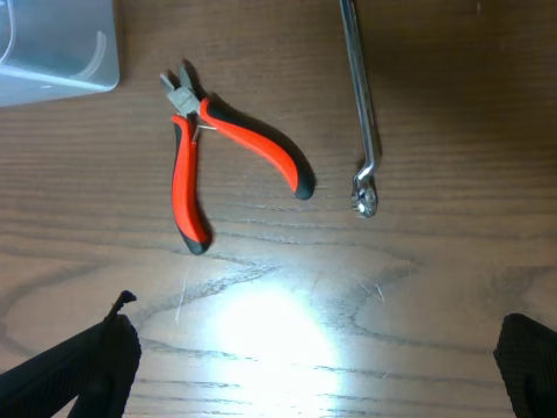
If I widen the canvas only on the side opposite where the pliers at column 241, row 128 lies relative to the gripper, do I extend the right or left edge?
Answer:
right
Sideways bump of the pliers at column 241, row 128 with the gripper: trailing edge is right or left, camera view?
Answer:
right
